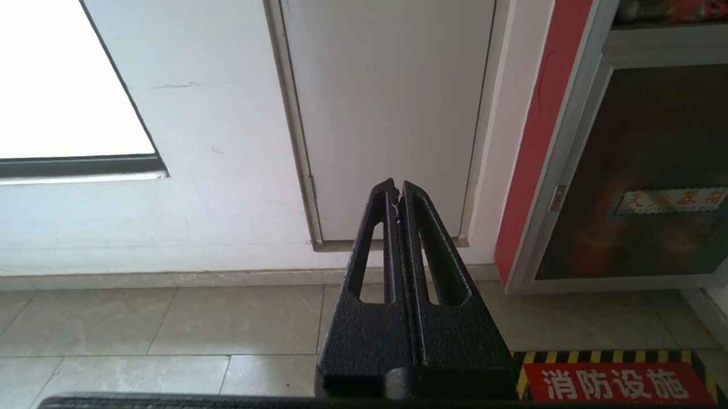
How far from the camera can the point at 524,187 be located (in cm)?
101.3

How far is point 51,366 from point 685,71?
1.961 meters

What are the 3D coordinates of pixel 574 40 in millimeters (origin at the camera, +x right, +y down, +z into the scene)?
(423, -336, 735)

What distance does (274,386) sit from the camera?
115.2 centimetres

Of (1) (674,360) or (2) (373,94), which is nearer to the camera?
(2) (373,94)

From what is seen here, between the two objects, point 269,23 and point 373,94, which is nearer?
point 269,23

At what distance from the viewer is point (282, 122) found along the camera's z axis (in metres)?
1.005

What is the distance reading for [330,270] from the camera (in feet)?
4.591

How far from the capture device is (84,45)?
0.958 meters

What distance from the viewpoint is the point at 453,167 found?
112.8 centimetres

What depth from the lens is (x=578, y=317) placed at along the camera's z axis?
4.095 ft

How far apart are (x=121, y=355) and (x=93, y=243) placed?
413mm

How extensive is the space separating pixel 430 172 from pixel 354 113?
11.98 inches

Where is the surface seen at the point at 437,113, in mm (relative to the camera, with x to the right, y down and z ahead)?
(203, -258, 1014)

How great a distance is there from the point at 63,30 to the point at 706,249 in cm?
185.7

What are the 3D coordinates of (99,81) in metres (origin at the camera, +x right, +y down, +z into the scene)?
(-0.737, -0.350, 1.020)

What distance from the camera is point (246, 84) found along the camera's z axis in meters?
0.935

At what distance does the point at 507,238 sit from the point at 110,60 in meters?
1.201

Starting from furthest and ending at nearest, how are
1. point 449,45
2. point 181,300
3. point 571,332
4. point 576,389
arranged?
1. point 181,300
2. point 571,332
3. point 576,389
4. point 449,45

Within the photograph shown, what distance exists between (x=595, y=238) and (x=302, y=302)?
98.4 centimetres

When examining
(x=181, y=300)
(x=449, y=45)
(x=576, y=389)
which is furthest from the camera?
(x=181, y=300)

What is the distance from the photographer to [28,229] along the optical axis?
1.294 m
